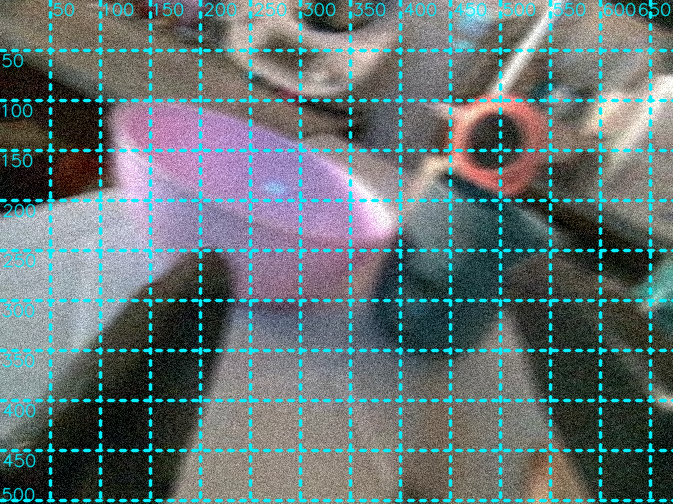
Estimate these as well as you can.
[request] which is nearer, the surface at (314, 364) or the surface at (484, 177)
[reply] surface at (314, 364)
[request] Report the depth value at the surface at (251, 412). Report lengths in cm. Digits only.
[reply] 15.3
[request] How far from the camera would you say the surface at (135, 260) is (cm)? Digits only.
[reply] 19.7
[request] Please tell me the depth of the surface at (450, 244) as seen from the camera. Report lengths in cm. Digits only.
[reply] 19.6
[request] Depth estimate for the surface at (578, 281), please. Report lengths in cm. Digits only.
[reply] 7.9
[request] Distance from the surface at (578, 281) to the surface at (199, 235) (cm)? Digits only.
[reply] 14.0
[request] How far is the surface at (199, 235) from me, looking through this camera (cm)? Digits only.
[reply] 17.6
